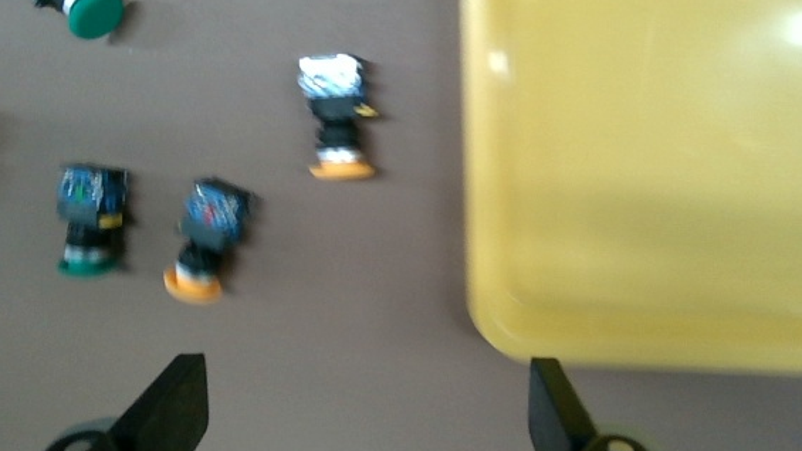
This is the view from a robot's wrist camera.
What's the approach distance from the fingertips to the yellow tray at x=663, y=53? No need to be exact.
18 centimeters

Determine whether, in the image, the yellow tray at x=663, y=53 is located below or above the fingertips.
above

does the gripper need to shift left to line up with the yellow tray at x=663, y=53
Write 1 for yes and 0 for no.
0

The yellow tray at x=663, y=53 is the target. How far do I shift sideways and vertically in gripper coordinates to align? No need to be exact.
right: 17 centimeters / up: 11 centimeters

